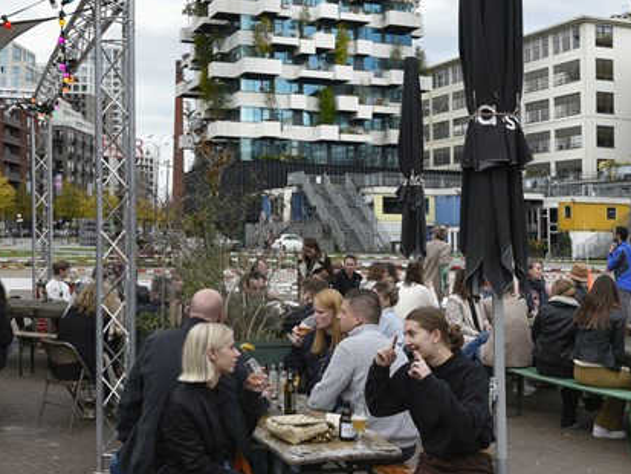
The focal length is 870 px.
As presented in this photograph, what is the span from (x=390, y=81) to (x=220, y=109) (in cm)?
1384

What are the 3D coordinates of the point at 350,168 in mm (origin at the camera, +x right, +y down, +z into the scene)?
(2766, -5305, 67611)

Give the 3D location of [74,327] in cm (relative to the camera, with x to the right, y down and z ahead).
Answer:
(-248, 94, 912)

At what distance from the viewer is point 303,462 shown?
470 centimetres

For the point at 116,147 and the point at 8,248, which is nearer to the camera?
the point at 116,147

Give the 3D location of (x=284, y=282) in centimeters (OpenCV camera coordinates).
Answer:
(-87, 130, 2530)

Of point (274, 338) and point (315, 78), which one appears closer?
point (274, 338)

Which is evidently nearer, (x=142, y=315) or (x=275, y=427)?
(x=275, y=427)

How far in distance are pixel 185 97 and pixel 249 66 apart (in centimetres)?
1186

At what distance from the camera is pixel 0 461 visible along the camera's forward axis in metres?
7.93

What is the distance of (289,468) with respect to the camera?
5741mm

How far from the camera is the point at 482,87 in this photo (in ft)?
18.0

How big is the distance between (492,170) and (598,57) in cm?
7134

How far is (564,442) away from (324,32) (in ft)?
203

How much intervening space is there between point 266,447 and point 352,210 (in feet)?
159

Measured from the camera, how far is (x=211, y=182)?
1308 cm

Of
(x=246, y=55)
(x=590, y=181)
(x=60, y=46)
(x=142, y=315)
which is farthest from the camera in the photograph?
(x=246, y=55)

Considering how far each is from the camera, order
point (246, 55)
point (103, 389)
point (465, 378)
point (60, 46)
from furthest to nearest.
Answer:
point (246, 55) → point (60, 46) → point (103, 389) → point (465, 378)

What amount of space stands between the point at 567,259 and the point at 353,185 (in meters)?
15.1

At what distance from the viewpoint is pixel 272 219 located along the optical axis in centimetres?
1263

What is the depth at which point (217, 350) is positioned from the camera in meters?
4.77

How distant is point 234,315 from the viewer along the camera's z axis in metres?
9.73

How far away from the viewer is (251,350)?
27.2 ft
